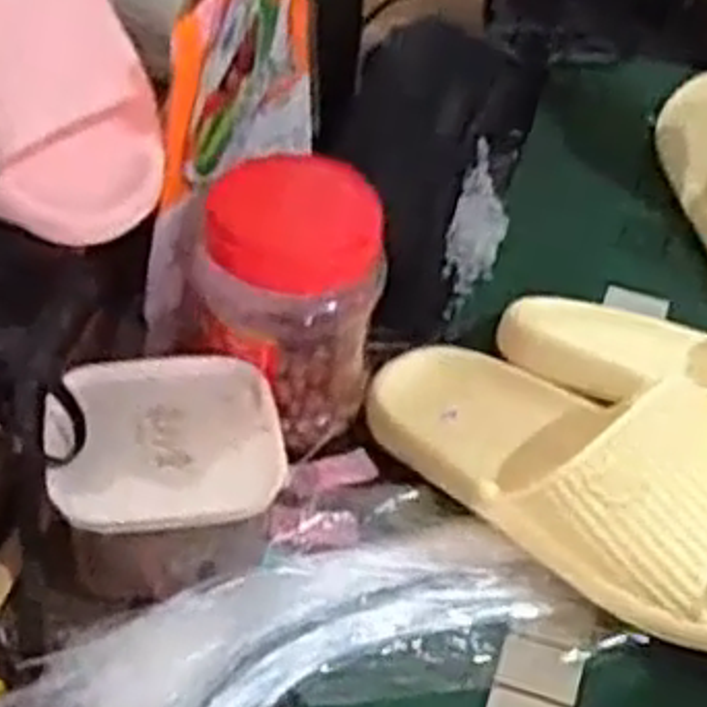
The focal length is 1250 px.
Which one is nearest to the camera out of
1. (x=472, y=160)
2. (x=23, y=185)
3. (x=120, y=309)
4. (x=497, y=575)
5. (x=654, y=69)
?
(x=23, y=185)

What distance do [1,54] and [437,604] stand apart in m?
0.316

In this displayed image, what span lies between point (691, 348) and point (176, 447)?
0.312 m

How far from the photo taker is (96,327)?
67.2 centimetres

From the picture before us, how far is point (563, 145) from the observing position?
860 mm

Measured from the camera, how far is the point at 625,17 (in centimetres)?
114.3

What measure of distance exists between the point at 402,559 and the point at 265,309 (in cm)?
14.3

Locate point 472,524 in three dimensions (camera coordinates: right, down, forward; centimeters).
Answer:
(6.1, 8.7, 63.8)

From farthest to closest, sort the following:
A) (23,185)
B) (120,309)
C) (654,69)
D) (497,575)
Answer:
(654,69) → (120,309) → (497,575) → (23,185)

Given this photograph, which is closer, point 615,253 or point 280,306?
point 280,306

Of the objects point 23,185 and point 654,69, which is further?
point 654,69

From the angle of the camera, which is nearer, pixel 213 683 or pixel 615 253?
pixel 213 683

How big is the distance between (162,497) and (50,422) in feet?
0.220

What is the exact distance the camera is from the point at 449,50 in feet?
2.784

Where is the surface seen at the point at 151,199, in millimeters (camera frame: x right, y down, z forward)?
(-93, -71, 588)

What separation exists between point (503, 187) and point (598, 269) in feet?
0.277

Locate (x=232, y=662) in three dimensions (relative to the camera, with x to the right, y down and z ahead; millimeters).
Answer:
(-54, 139, 554)

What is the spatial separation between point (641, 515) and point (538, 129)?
1.213 feet

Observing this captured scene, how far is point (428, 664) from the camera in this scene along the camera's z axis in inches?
22.72

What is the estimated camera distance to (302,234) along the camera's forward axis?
0.602 m

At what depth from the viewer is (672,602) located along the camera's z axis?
568 mm

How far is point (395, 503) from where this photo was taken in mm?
645

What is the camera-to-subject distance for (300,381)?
26.13 inches
